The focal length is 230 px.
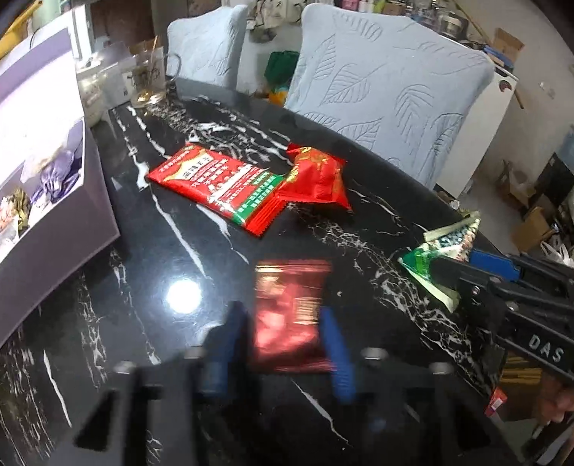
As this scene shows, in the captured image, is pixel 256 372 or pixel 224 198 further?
pixel 224 198

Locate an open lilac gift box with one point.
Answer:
(35, 204)

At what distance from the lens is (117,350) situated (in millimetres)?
101

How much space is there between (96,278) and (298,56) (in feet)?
7.06

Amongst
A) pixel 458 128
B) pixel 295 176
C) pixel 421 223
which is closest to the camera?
pixel 295 176

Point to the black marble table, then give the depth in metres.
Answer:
(191, 257), 0.145 metres

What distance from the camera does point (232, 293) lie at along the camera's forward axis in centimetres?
13.1

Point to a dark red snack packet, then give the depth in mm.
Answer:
(288, 310), 115 mm

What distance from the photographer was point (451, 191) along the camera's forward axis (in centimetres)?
126.2

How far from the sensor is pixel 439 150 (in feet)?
1.18

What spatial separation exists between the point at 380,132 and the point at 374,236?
0.35 metres

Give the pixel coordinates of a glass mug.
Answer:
[149,78]

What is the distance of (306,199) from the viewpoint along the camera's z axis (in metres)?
0.15

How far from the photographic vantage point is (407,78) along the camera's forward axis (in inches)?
13.50

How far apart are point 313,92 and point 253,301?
50.9 cm

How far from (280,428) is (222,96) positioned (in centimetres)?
41.7

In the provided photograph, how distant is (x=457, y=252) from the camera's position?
121mm

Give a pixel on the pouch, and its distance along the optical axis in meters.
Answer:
(442, 253), 0.125 meters

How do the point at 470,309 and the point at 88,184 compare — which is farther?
the point at 88,184

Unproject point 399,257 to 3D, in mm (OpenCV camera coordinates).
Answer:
(80, 17, 152)

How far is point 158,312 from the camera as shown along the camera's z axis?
0.12 meters

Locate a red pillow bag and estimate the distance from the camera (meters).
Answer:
(316,177), 0.158 meters

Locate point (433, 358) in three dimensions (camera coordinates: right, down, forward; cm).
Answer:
(9.1, 7.5, 10.8)
